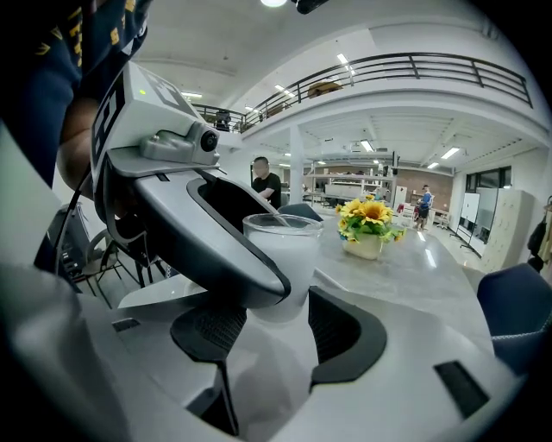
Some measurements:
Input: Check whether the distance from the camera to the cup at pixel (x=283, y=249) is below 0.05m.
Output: No.
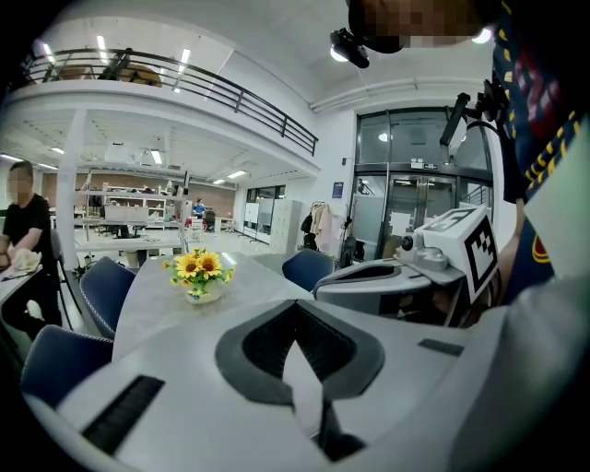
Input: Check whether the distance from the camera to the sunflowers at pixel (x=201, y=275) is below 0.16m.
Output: No.
